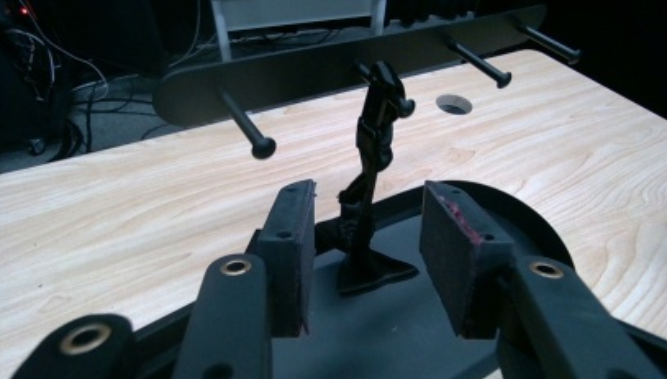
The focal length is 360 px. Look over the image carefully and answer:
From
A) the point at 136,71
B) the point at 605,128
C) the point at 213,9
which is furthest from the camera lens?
the point at 136,71

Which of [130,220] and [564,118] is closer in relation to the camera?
[130,220]

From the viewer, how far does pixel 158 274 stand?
0.964 feet

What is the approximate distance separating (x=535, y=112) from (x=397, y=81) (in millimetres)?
418

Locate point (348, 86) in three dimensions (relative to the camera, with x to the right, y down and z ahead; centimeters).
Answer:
(0.7, -5.0, 17.4)

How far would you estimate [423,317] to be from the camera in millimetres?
276

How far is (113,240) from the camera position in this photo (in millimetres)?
314

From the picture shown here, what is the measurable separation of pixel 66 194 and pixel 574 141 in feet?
1.88

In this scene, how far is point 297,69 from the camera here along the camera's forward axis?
155mm

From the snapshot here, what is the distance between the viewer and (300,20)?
4.973ft

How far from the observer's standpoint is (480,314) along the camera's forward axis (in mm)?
77

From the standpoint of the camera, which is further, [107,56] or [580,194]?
[107,56]

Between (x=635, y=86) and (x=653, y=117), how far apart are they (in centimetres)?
57.3

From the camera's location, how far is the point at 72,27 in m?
1.40

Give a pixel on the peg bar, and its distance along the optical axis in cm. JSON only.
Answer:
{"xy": [315, 63], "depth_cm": 15.7}

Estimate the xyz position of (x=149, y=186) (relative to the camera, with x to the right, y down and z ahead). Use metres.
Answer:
(-0.185, -0.003, 0.359)

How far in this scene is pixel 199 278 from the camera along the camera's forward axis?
0.963 feet

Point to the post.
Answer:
(374, 148)

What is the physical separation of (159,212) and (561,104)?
52.9 centimetres
